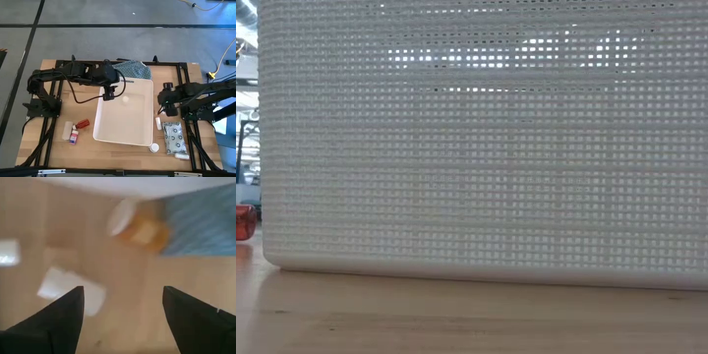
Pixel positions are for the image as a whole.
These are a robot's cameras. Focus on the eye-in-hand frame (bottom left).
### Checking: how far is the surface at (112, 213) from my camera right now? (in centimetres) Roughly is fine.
23 centimetres

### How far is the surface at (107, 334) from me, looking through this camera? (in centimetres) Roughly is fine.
26 centimetres

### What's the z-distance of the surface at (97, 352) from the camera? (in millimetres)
263 millimetres

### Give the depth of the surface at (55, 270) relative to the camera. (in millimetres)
218 millimetres

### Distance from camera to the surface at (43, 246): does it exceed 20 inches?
no

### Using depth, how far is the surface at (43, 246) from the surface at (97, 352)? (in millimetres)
171 millimetres

